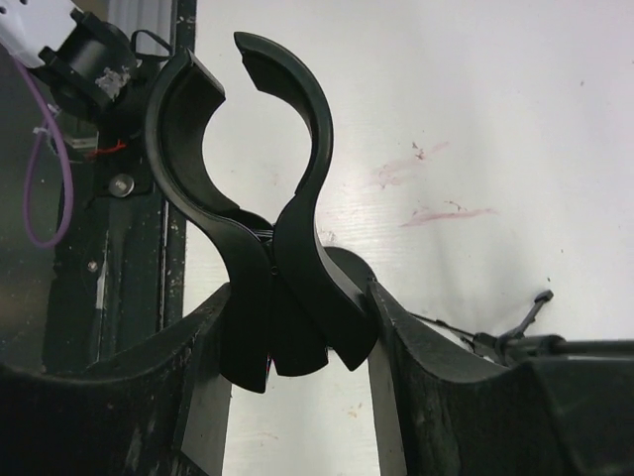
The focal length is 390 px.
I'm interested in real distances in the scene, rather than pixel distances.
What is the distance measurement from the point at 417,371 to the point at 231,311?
0.217 ft

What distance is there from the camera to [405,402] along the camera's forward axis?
74mm

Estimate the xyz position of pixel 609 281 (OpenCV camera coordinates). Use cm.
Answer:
(32.1, 4.5, 42.5)

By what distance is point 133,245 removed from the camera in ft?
1.487

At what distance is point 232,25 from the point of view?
0.535 meters

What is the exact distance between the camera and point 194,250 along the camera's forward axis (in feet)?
1.472

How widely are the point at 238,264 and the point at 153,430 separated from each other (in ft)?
0.197

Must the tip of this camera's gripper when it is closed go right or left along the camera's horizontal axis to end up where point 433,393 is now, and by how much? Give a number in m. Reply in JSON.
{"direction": "right", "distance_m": 0.023}

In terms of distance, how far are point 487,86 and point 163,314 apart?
485 millimetres

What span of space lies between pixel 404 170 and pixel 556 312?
23.0 cm

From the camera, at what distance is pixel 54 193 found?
47.1cm

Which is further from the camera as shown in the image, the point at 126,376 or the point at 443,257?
the point at 443,257

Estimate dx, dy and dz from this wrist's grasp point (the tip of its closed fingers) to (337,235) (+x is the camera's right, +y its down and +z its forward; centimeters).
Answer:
(2.6, -2.5, 30.0)

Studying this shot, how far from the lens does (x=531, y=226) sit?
1.458 ft

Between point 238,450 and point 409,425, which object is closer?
point 409,425

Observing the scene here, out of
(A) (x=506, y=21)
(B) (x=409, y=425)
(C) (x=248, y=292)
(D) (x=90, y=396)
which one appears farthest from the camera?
(A) (x=506, y=21)

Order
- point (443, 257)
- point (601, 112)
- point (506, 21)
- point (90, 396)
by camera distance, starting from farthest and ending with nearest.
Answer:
point (506, 21), point (601, 112), point (443, 257), point (90, 396)

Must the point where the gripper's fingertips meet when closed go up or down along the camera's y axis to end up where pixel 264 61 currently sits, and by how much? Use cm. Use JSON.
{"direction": "up", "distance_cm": 7.4}

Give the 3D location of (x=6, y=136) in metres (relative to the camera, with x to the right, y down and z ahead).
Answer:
(-0.403, -0.133, 0.494)

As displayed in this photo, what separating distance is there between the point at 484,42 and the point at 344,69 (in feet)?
0.635

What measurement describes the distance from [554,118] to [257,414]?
495mm

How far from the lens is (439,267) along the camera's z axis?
435mm

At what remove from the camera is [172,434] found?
74 mm

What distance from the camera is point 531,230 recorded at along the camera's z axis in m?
0.443

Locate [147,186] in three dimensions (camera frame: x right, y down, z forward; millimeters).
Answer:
(-208, -64, 466)

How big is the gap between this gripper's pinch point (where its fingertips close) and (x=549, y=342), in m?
0.197

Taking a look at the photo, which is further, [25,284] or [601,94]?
[601,94]
